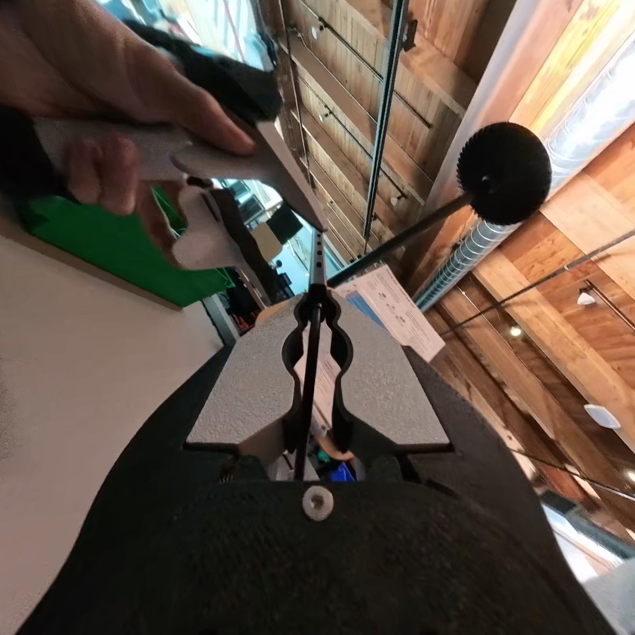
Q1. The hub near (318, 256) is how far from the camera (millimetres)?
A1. 148 mm.

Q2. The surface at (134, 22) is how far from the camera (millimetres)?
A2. 168 mm.

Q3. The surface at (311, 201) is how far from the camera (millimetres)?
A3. 139 mm.

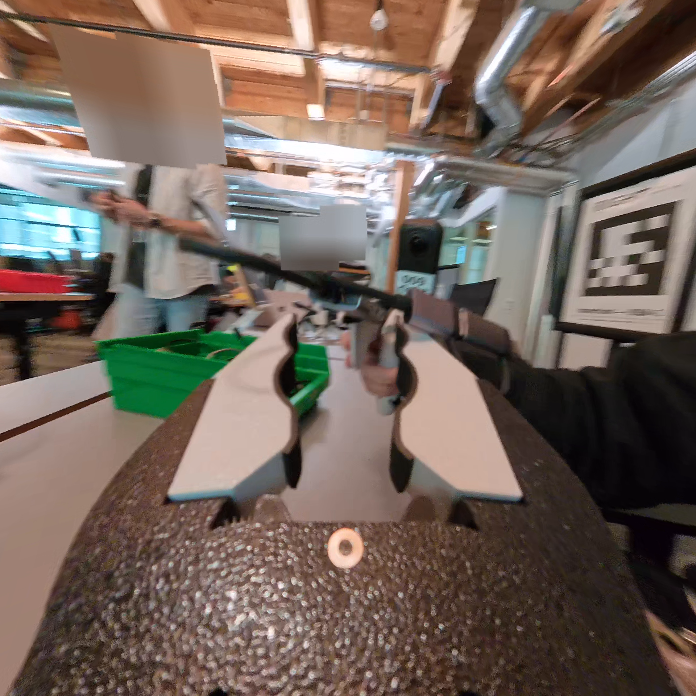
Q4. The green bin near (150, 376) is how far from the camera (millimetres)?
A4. 405 mm.

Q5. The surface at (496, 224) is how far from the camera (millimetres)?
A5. 3809 mm.

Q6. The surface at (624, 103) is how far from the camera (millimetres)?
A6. 2527 mm.

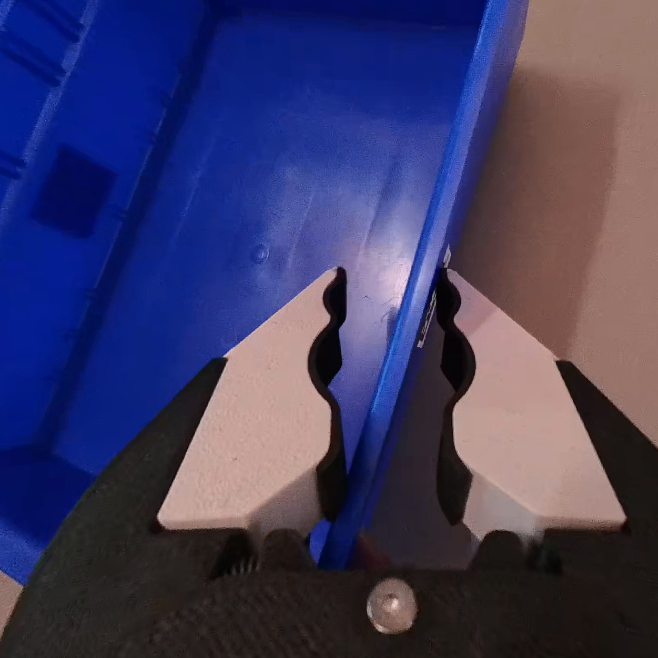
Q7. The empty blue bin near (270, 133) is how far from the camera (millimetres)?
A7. 214 mm.

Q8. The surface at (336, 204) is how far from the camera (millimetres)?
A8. 198 mm.

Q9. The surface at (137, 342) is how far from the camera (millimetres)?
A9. 226 mm.

